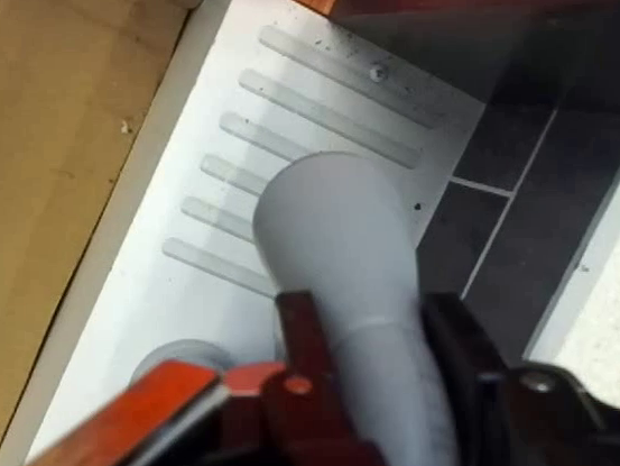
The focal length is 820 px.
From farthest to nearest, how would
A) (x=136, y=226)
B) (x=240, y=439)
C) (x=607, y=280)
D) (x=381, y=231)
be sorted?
(x=607, y=280)
(x=136, y=226)
(x=381, y=231)
(x=240, y=439)

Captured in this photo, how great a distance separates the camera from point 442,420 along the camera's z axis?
0.459 feet

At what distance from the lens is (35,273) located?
1.328ft

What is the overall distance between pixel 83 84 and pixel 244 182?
121mm

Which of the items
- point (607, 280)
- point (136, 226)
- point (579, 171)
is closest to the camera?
point (579, 171)

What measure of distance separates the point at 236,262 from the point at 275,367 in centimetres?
18.9

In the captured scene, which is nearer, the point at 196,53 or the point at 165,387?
the point at 165,387

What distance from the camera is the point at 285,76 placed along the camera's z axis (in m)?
0.320

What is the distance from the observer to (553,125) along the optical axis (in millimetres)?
295

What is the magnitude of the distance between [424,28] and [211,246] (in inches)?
4.61

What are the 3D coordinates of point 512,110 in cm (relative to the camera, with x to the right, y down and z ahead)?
(7.6, -4.6, 32.1)

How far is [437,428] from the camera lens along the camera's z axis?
140 mm

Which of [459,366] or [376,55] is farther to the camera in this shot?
[376,55]

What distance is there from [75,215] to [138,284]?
10.4 centimetres

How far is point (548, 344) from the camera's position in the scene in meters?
0.260

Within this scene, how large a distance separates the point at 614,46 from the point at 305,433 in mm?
138

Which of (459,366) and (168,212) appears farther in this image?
(168,212)

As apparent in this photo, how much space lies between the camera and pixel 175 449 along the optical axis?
0.354 ft

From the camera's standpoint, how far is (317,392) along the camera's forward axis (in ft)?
0.409

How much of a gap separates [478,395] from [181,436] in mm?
49

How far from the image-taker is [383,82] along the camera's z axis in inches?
13.00

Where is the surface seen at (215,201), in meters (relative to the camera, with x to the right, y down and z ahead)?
(-0.037, -0.012, 0.322)

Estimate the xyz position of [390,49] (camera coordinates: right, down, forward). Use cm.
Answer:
(3.0, -7.0, 32.3)
